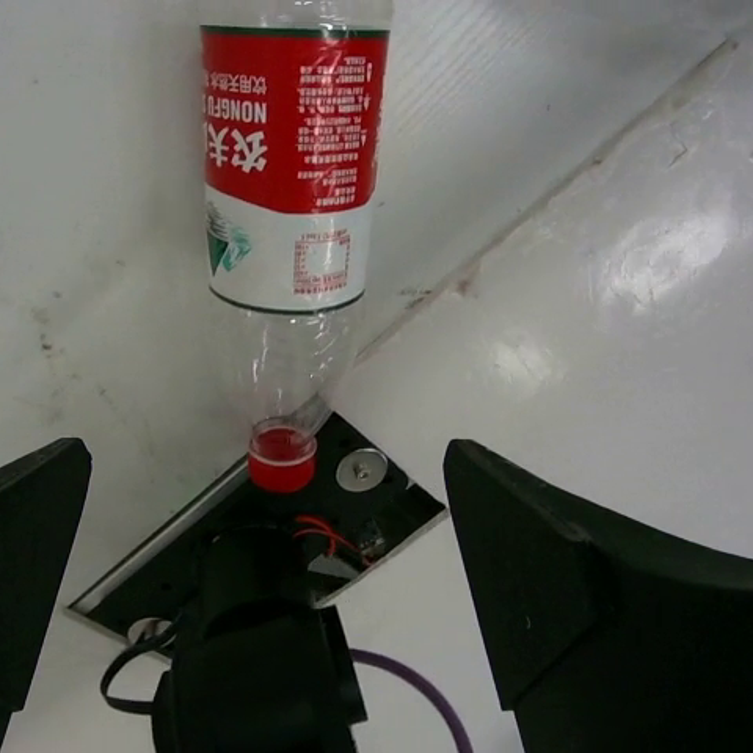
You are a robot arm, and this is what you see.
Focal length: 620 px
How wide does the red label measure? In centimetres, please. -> 5.6 centimetres
